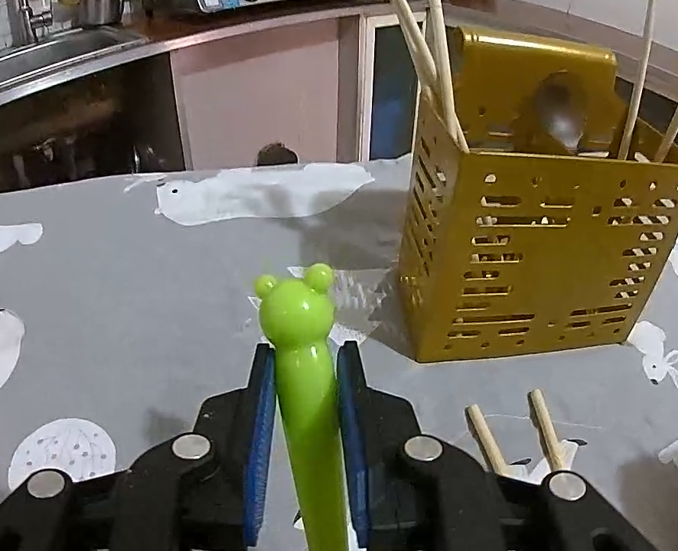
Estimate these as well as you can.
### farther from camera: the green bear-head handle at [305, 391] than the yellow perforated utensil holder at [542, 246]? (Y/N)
N

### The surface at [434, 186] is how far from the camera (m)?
I'd estimate 0.226 m.

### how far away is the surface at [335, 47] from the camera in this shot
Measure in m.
Around 1.250 m.

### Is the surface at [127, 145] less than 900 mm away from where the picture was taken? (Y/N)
N

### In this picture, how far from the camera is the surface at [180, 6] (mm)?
Roughly 966 mm from the viewpoint.

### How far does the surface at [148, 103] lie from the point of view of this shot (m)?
Depth: 1.011 m.

